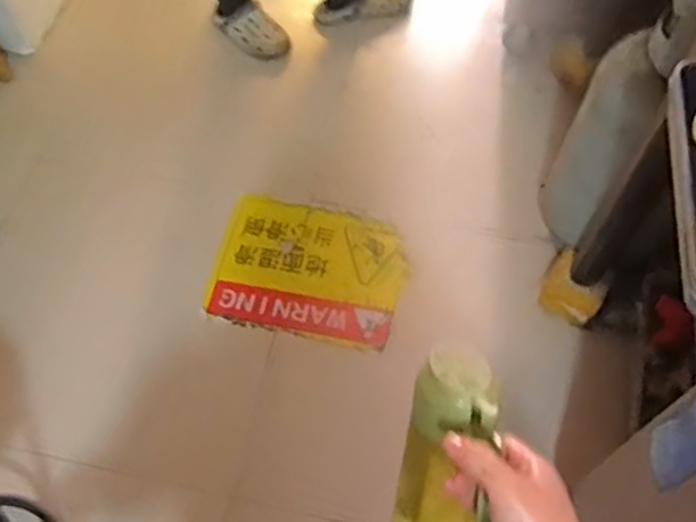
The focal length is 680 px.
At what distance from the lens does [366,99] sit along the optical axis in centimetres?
207.0

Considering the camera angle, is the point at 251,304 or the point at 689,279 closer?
the point at 689,279

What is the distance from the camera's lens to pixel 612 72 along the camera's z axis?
57.31 inches

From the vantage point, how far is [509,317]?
5.117ft

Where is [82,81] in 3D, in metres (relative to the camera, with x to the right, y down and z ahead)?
(-0.840, -0.560, 2.110)

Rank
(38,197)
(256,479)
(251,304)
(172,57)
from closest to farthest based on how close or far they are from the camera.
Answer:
1. (256,479)
2. (251,304)
3. (38,197)
4. (172,57)

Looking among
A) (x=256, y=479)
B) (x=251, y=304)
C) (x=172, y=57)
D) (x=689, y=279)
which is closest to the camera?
(x=689, y=279)

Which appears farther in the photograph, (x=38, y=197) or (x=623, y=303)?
(x=38, y=197)

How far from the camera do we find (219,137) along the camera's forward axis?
79.68 inches

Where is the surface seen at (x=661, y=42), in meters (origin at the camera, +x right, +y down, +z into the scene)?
(0.574, -0.400, 1.349)

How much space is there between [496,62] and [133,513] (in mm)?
1676

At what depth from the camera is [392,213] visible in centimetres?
184.4

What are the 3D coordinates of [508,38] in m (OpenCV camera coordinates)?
(0.489, -0.688, 2.225)

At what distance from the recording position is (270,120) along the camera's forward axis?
203.7 centimetres

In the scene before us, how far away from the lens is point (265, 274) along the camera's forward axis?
67.58 inches

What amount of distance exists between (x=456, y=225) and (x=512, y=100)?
512 millimetres

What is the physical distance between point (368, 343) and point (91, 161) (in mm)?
1004

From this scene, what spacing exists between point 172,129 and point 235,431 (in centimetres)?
98.7

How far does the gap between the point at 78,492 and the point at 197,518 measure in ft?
0.879

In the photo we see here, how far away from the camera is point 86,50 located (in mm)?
2157

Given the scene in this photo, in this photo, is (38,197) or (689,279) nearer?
(689,279)

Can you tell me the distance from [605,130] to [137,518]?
1.288 meters

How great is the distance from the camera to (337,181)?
191.5 centimetres
